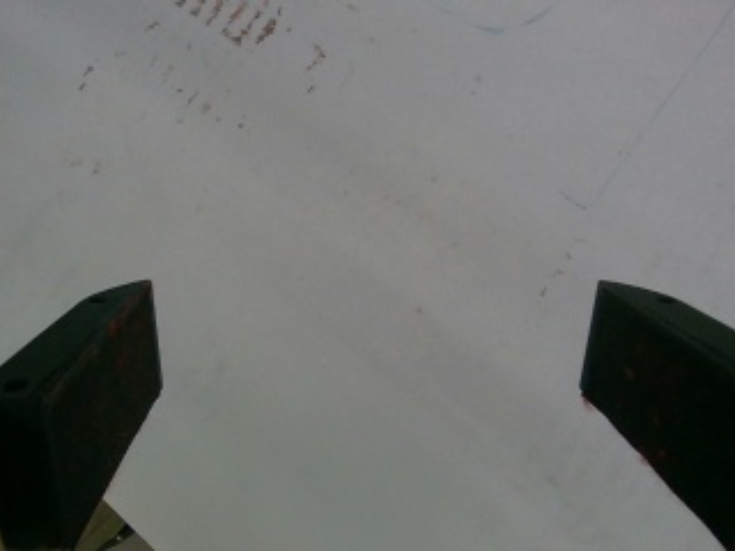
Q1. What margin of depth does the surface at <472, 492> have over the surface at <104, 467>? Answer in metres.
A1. 0.16 m

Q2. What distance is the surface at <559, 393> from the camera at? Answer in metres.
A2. 0.24 m

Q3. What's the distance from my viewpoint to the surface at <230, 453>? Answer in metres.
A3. 0.24 m

